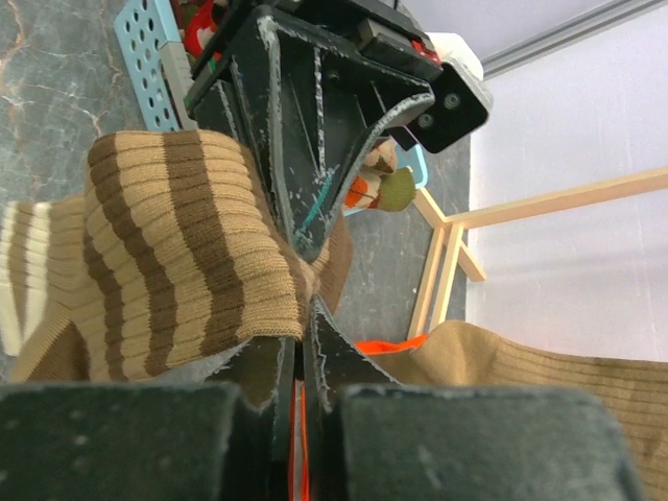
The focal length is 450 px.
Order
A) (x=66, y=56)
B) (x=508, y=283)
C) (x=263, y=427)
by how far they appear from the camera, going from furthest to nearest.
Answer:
(x=508, y=283)
(x=66, y=56)
(x=263, y=427)

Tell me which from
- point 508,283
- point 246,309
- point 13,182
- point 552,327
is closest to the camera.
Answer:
point 246,309

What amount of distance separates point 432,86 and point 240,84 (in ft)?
0.426

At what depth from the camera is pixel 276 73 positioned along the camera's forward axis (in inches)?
5.81

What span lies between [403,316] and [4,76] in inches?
18.83

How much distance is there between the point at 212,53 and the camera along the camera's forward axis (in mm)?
177

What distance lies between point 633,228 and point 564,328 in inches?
6.67

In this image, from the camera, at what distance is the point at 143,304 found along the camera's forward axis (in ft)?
0.443

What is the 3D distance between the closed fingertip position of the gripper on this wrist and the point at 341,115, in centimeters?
8.1

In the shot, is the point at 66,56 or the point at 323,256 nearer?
the point at 323,256

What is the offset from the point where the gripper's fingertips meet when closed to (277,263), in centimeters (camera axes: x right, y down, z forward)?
(-0.4, -1.4, -3.0)

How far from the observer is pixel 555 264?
0.701 m

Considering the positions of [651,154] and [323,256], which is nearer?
[323,256]

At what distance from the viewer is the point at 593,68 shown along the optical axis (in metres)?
0.792

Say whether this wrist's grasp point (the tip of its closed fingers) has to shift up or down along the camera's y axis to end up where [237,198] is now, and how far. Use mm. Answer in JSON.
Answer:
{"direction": "up", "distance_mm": 32}

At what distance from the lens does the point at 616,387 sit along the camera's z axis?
0.245 metres

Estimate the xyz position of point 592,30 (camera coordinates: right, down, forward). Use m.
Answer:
(0.447, -0.382, 0.809)

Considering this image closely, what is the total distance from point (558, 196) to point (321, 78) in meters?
0.485

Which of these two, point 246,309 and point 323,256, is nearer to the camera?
point 246,309

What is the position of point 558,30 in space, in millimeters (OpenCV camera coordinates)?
(404, -396, 836)

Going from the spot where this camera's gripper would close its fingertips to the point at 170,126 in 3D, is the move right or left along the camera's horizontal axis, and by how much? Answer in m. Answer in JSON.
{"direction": "left", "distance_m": 0.109}

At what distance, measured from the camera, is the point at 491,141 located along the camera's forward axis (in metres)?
0.865

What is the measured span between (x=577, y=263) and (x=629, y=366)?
480 millimetres

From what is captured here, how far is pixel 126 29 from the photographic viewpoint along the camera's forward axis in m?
0.330

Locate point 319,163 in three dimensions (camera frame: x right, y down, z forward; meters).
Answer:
(-0.005, -0.031, 0.162)

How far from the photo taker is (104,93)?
329 millimetres

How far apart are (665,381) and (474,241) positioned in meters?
0.577
